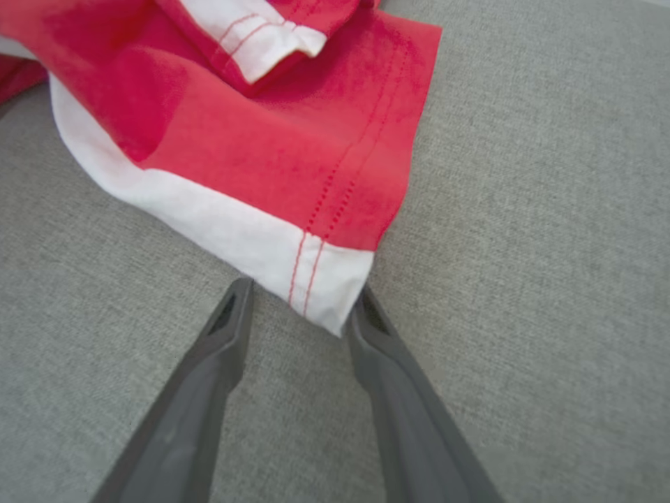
camera-to-spot at pixel x=14, y=145 distance: 128 millimetres
closest to lens, the spot at pixel x=17, y=322 or the spot at pixel x=612, y=152: the spot at pixel x=17, y=322
camera-to-garment @ x=254, y=140 distance: 88 millimetres
